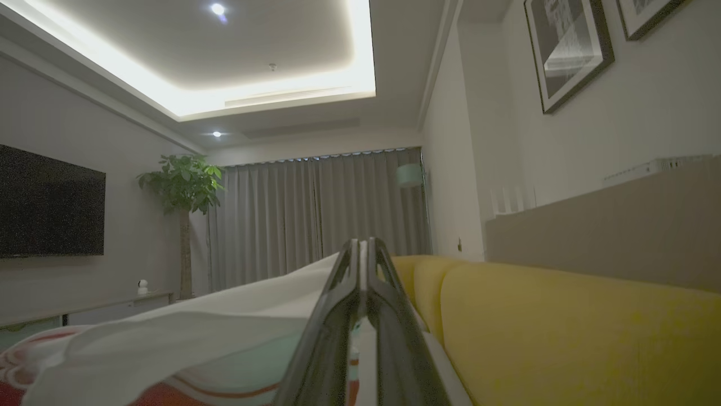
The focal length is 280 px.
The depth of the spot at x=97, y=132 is 238 cm.
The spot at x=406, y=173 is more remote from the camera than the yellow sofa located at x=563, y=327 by 257 cm.
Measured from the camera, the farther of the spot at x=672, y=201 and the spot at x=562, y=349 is the spot at x=672, y=201.
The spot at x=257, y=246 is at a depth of 364 cm.
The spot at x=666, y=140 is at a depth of 73 cm.
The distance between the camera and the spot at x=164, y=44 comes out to 220 cm.
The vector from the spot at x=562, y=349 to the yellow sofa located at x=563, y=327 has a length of 3 cm.
